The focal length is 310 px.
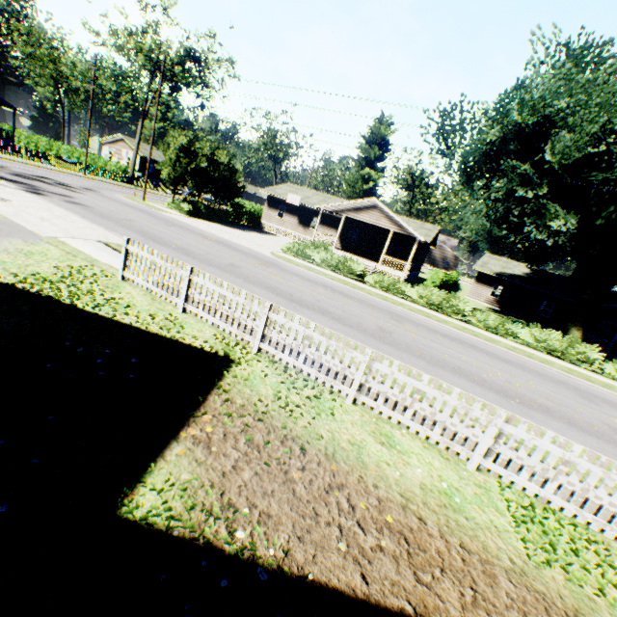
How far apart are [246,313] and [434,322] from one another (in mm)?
13074

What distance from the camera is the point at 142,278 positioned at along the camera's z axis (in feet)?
29.1

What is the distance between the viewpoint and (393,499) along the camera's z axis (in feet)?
14.7

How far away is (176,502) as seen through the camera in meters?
3.48

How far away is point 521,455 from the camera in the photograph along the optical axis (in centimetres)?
539

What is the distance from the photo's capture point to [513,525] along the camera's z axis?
186 inches

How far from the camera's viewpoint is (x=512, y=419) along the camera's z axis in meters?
5.38

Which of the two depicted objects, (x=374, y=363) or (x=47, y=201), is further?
(x=47, y=201)

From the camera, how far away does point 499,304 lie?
3534 cm

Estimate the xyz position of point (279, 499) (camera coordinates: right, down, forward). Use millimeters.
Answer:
(-373, 2427, 3912)

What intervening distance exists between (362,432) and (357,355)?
148 centimetres

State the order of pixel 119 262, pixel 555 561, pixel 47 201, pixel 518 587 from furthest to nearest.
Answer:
1. pixel 47 201
2. pixel 119 262
3. pixel 555 561
4. pixel 518 587

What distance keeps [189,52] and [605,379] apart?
49004mm

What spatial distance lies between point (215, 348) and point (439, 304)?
17.1m

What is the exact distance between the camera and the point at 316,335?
6.71 meters

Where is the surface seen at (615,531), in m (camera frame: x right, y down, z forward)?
(4.91, 3.57, 4.93)

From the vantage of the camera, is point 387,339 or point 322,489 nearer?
point 322,489

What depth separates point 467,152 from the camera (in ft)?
61.2

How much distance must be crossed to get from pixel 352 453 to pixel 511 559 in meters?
2.42

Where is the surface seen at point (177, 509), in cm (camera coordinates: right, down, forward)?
(-145, 223, 342)

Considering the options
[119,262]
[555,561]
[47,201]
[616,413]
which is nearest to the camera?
[555,561]

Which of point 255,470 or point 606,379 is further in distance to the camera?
point 606,379

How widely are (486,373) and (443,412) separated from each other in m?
6.97
